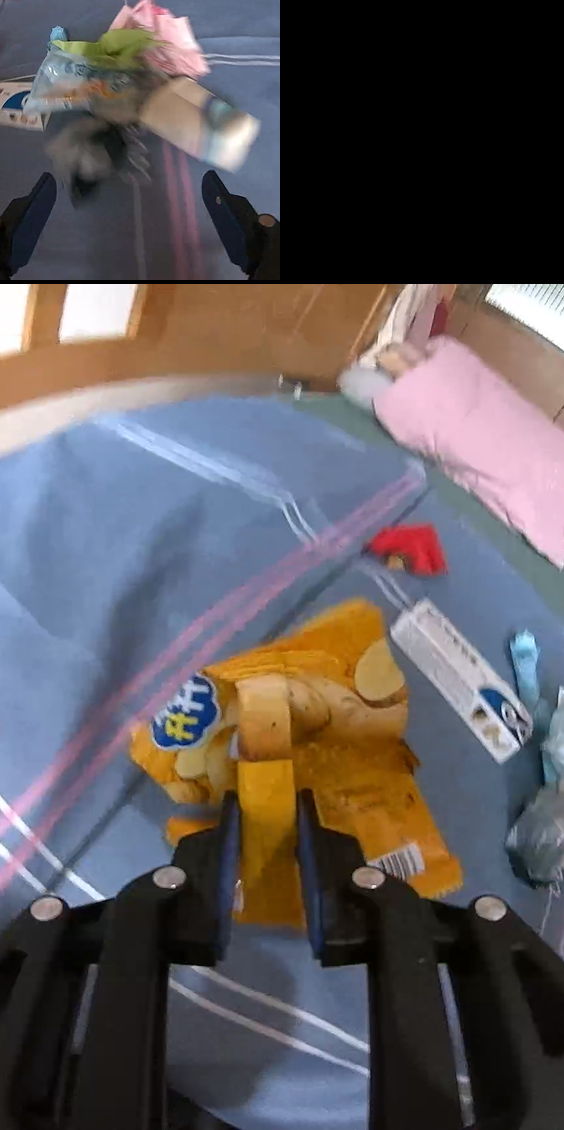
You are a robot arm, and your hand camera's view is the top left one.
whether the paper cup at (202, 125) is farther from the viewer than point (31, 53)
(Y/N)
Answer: N
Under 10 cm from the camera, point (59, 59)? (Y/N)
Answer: N
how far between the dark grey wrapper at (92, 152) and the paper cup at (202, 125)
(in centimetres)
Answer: 8.7
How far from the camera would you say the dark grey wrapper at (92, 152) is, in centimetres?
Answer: 17.6
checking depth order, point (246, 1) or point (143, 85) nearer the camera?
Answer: point (143, 85)
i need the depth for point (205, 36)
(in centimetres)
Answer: 29.4
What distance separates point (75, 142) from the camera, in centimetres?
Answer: 17.5
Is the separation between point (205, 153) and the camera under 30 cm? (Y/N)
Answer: Y
